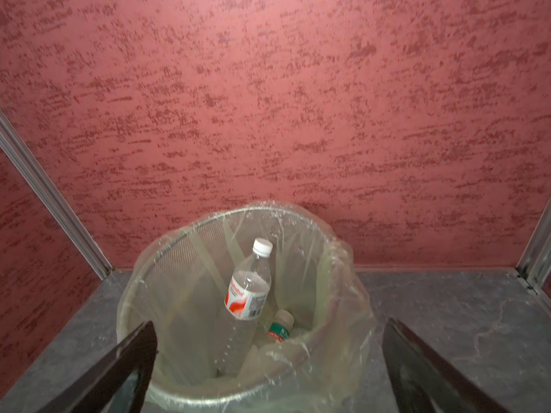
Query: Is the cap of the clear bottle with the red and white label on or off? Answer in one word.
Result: On
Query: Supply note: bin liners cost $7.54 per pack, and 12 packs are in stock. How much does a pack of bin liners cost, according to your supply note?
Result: A pack of bin liners costs $7.54.
Query: Find the depth of the green-label bottle near <279, 327>.
Result: 46.4 cm
Query: What distance separates the red-and-white-label bottle near <247, 297> from the green-label bottle near <279, 327>?
Result: 13.0 cm
Query: dist pixel <335, 310> to pixel <387, 37>?
Result: 38.5 cm
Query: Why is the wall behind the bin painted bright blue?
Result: The wall behind the bin isn't blue; it's a textured reddish-pink.
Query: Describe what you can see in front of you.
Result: A bin lined with a clear plastic bag sits on a grey surface against a reddish wall, with a clear plastic bottle and a smaller green-labelled container inside it.
